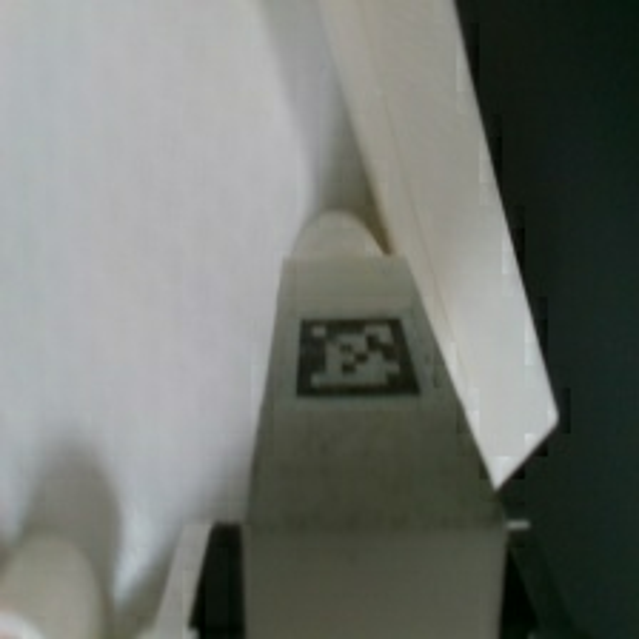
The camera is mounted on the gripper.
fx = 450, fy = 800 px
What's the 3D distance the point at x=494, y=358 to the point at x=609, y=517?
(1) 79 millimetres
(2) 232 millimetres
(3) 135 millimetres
(1)
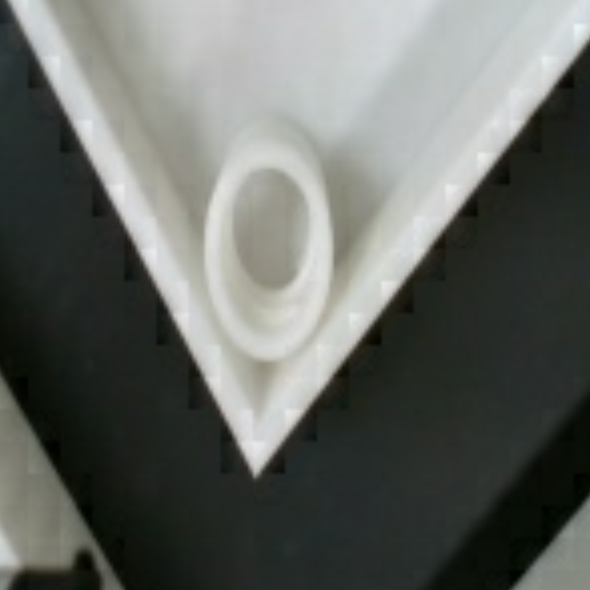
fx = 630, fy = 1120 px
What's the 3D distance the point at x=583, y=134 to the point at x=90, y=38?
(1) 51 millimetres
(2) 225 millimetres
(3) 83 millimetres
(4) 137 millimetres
(4)
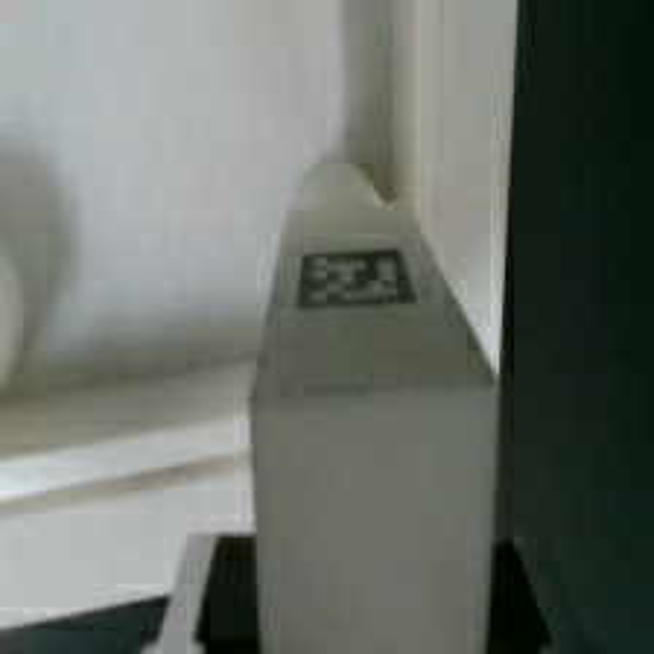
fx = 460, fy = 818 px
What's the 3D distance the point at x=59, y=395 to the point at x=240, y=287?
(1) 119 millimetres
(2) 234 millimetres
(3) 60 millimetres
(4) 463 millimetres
(3)
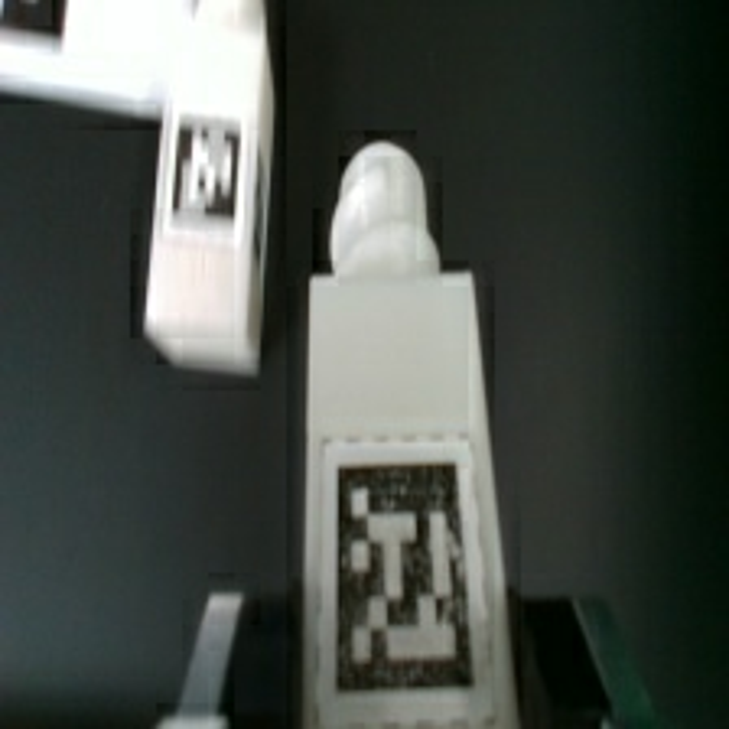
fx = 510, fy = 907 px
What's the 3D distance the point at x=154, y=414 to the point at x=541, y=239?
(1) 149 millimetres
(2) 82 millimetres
(1)
